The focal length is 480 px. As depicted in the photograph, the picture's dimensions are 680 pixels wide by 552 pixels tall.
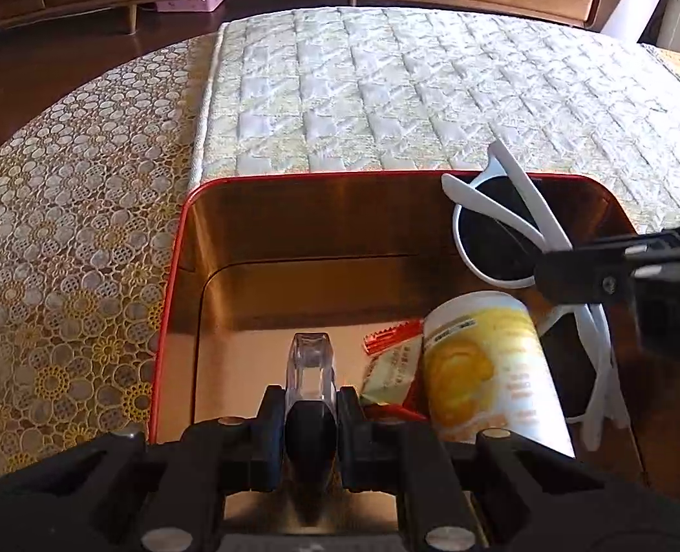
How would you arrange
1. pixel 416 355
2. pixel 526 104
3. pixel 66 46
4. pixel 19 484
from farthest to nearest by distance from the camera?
pixel 66 46
pixel 526 104
pixel 416 355
pixel 19 484

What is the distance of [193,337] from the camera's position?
0.600 ft

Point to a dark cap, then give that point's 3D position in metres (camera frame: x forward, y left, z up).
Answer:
(311,439), at (0.123, 0.007, -0.043)

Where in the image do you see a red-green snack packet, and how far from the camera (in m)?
[390, 362], 0.170 m

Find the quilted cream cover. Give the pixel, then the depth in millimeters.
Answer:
(380, 84), 347 millimeters

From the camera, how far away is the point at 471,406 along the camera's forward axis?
0.487ft

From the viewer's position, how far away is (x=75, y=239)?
0.813 ft

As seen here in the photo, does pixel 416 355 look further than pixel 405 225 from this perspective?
No

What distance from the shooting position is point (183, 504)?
66 mm

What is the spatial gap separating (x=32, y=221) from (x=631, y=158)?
0.42 m

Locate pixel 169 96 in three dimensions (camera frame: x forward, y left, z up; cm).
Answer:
(34.0, 13.0, 13.9)

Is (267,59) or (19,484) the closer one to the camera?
(19,484)

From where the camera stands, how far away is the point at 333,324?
0.21 m

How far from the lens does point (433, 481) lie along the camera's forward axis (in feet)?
0.25

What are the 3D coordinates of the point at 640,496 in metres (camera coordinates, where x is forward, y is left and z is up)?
(0.063, -0.050, -0.036)

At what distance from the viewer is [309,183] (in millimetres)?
186

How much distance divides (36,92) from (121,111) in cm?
131.3

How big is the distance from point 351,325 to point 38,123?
0.31 metres

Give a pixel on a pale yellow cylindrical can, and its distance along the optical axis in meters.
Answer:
(493,369), 0.150 meters

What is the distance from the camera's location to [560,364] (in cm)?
18.5

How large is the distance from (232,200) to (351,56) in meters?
0.24
